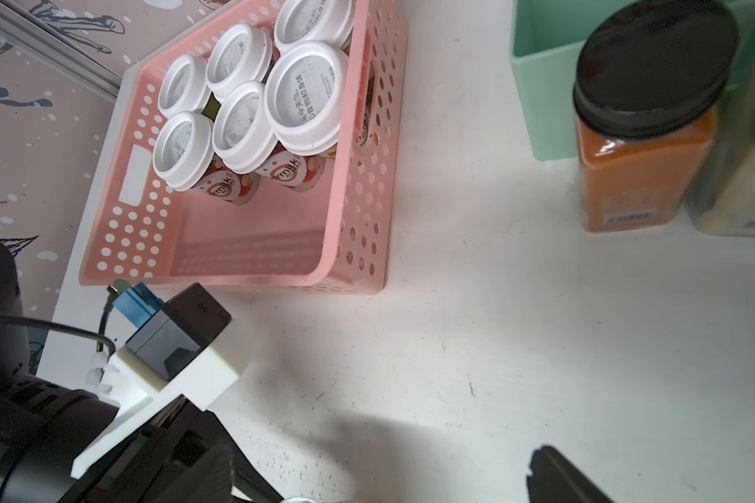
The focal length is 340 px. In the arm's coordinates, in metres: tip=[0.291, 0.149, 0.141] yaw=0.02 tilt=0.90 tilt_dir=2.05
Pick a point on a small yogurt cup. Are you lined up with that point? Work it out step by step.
Small yogurt cup: at (315, 16)
Going straight down, the gripper lands at: (486, 424)
Offset right in the image ≈ -0.084 m
Offset up in the image ≈ 0.270 m
Image right, in the arm's axes = (cos(yaw), sin(yaw)) = (cos(0.02), sin(0.02)) = (1.000, 0.020)
Image up, in the arm's axes = (-sin(yaw), cos(yaw)) = (-0.020, 1.000)
Move = offset right × image right + offset up × image up = -0.084 × (1.000, 0.020) + 0.270 × (-0.020, 1.000) = (-0.089, 0.268) m
New position = tip + move = (0.291, 0.149) + (-0.089, 0.268) = (0.202, 0.417) m
Length of the move = √((-0.089)² + 0.268²) = 0.282 m
Lined up (within 0.02 m)? 0.282 ≥ 0.02, so no
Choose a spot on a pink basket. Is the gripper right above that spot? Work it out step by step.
Pink basket: at (292, 240)
Going straight down, the gripper lands at: (486, 424)
Offset right in the image ≈ -0.166 m
Offset up in the image ≈ 0.143 m
Image right, in the arm's axes = (cos(yaw), sin(yaw)) = (cos(0.02), sin(0.02)) = (1.000, 0.020)
Image up, in the arm's axes = (-sin(yaw), cos(yaw)) = (-0.020, 1.000)
Move = offset right × image right + offset up × image up = -0.166 × (1.000, 0.020) + 0.143 × (-0.020, 1.000) = (-0.169, 0.140) m
New position = tip + move = (0.291, 0.149) + (-0.169, 0.140) = (0.122, 0.289) m
Length of the move = √((-0.169)² + 0.140²) = 0.219 m
Lined up (within 0.02 m)? 0.219 ≥ 0.02, so no
